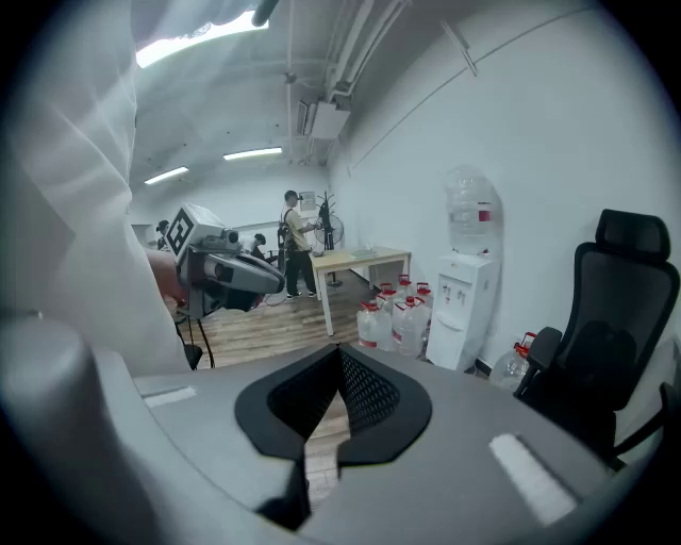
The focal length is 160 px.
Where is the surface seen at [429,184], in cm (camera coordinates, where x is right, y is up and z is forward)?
(76.6, 72.8, 120.5)

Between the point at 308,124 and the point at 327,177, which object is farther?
the point at 327,177

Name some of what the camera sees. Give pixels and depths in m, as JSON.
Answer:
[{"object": "person", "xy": [294, 240], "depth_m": 2.748}]

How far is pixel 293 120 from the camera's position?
226.3 cm

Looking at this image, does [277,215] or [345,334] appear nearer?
[345,334]

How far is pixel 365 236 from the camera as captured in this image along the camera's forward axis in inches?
102.07

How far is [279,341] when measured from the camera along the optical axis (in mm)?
1615

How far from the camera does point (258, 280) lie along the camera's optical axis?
18.8 centimetres

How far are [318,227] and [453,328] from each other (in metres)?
2.526

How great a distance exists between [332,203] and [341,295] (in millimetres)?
2616

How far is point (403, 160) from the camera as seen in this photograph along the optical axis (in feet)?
4.697

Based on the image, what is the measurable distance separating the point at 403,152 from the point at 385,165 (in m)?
0.372

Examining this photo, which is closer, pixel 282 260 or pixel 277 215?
pixel 282 260

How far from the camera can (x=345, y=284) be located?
2.986m

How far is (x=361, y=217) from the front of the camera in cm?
263.8

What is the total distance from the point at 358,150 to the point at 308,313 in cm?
269.5

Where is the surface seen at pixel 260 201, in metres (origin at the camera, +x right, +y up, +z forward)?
(-2.138, 1.768, 3.829)

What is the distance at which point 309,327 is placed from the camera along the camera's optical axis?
183.8 centimetres
